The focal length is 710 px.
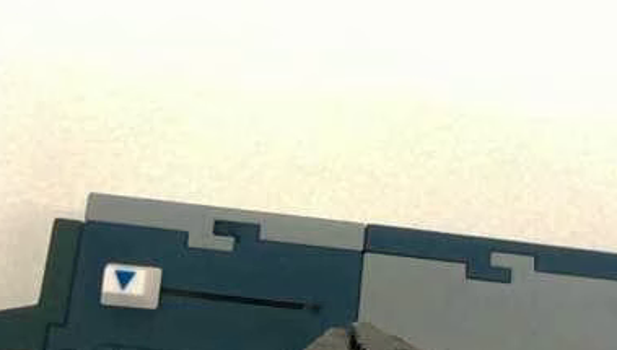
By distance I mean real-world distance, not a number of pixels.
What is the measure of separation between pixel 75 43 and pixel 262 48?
0.313 ft

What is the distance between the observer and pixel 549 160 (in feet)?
1.190

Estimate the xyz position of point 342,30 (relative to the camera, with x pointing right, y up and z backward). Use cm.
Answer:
(1.8, 7.5, -37.6)

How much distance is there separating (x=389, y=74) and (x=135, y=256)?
183 millimetres

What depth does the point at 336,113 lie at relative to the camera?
36.3 centimetres

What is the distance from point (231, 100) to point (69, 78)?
83mm

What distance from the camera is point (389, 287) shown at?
0.244m

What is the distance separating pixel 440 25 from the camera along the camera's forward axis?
38.0cm

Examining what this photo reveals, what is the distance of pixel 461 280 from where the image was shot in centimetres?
24.6

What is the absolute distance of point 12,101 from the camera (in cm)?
35.5

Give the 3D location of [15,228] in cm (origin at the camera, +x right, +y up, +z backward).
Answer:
(-14.1, -2.6, -33.6)

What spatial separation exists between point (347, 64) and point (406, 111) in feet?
0.128

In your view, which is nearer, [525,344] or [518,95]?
[525,344]

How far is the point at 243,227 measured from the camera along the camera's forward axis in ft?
0.806

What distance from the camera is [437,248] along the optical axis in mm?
249

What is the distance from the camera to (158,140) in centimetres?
35.3

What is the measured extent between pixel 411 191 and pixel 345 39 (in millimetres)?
87

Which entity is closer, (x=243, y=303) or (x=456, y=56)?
(x=243, y=303)

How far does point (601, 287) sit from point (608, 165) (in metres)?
0.131

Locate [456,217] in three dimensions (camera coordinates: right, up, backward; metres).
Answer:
(0.074, -0.021, -0.351)

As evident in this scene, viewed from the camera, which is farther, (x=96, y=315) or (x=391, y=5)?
(x=391, y=5)
